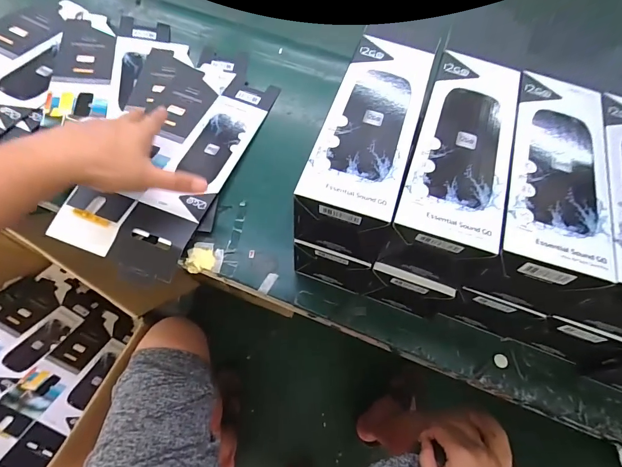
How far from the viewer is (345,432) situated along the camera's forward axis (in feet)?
3.23

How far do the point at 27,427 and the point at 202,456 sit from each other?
0.34 meters

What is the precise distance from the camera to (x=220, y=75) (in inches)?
21.07

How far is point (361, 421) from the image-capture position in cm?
95.3

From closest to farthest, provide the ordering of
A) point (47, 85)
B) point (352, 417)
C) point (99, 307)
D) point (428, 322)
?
point (428, 322), point (47, 85), point (99, 307), point (352, 417)

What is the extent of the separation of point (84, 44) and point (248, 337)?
2.531 ft

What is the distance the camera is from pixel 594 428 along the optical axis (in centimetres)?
33.0

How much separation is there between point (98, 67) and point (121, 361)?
472 millimetres

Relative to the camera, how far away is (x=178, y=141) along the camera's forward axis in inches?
18.03

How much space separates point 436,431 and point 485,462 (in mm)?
65

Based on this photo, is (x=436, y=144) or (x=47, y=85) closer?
(x=436, y=144)

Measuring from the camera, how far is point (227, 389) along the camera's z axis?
984 mm

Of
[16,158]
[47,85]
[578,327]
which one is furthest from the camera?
[47,85]

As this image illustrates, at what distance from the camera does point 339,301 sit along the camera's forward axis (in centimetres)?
38.0

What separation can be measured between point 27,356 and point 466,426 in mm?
800

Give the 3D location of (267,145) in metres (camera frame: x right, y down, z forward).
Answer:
(-0.057, -0.116, 0.475)

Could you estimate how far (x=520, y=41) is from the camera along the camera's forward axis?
44.6 centimetres

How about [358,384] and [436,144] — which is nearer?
[436,144]

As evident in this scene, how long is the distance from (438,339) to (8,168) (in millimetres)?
387

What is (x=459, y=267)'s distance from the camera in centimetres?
29.0

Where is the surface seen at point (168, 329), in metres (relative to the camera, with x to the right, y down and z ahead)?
(-0.247, 0.166, 0.625)

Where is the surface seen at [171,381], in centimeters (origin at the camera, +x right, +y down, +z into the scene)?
(-21.1, 22.3, 54.3)

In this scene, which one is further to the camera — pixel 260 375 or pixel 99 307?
pixel 260 375
